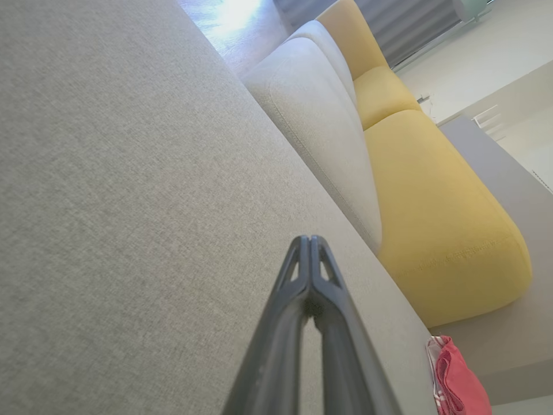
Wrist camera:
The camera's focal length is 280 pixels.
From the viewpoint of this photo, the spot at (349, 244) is 0.425m away.
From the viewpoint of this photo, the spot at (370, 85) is 2.172m away.
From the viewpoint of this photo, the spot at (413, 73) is 2.712m away.
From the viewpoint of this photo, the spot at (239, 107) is 0.350m away.
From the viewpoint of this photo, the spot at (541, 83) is 1.506m away.
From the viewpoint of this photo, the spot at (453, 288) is 0.721m away.
